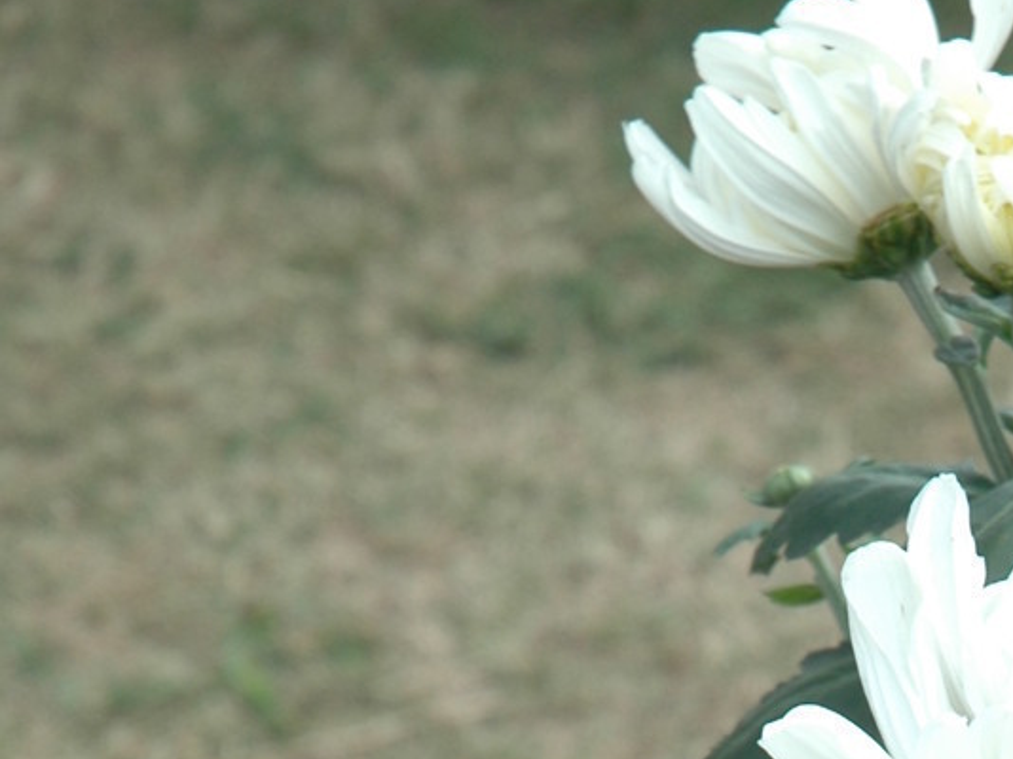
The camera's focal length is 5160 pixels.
the cluster of flower buds seen at (977, 141) z distance from camera:
33.1 in
the green stem seen at (964, 374) width across:
0.2 in
measured distance the green stem seen at (964, 374) to the cluster of flower buds seen at (977, 141):
2.4 in
